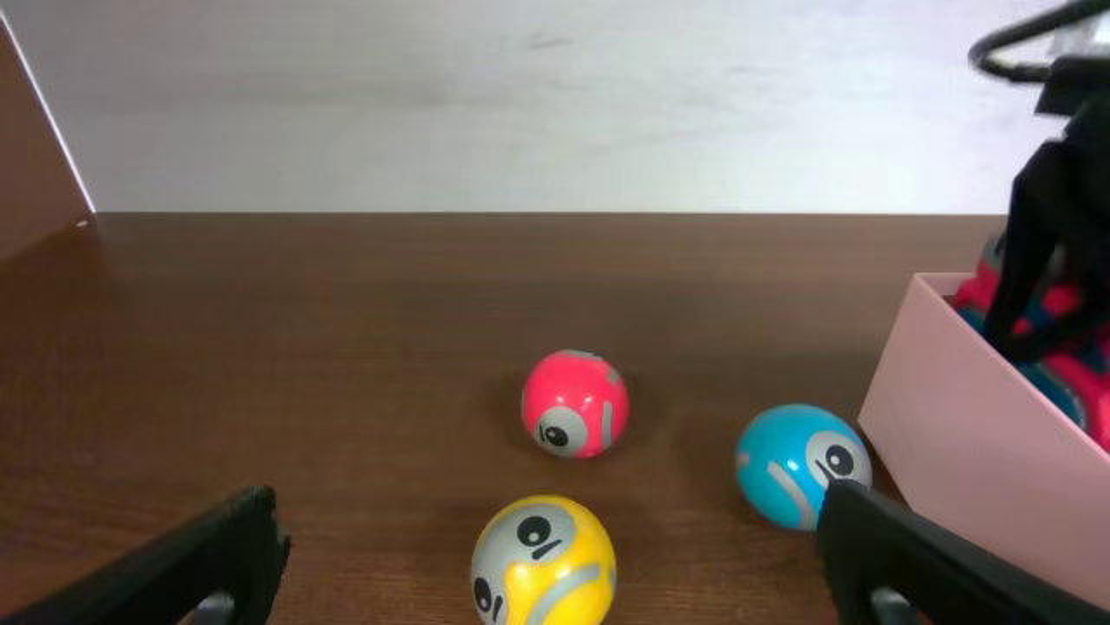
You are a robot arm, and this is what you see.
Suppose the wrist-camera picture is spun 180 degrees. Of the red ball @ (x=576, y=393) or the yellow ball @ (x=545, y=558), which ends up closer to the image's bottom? the red ball
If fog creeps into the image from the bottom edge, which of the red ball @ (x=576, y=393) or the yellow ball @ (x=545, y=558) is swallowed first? the yellow ball
